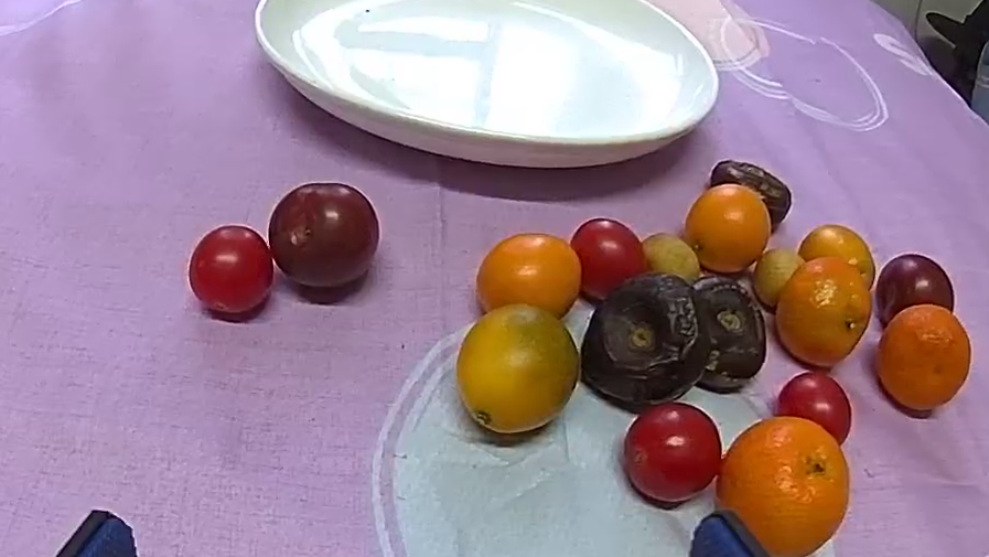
Can the hand, opened 7 cm, get around the small red tomato at pixel 232,269? Answer in JSON.
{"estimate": true}
For this image, determine the depth of the small red tomato at pixel 232,269. [centimeters] Answer in JSON.
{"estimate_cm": 22.8}
From where this photo was taken, how far away is the dark red plum at pixel 323,234 in centimeters? Answer in JSON.
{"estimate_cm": 22.8}
